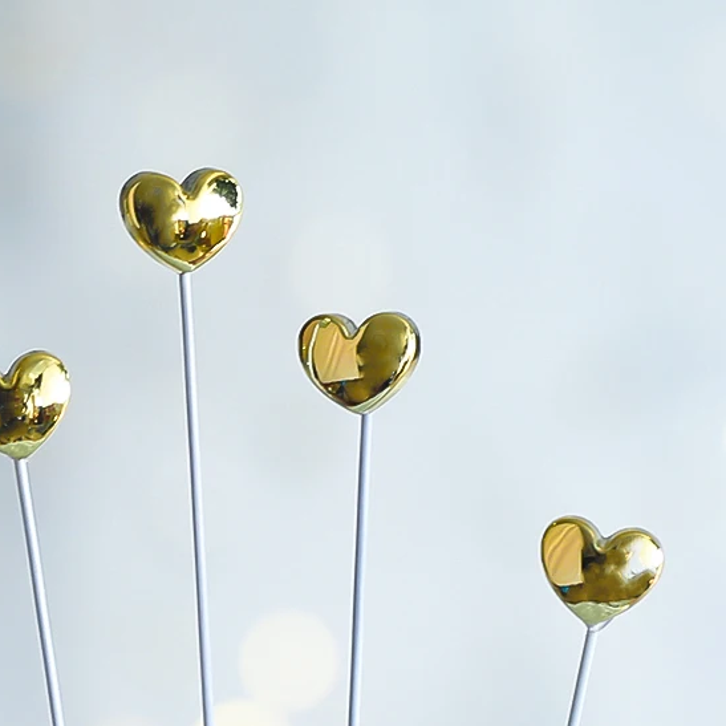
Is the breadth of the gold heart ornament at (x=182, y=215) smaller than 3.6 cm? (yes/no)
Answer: yes
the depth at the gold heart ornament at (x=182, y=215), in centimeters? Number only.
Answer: 32.7
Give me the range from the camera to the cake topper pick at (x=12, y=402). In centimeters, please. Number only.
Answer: 33.0
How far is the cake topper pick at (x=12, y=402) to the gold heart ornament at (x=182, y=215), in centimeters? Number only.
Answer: 4.2
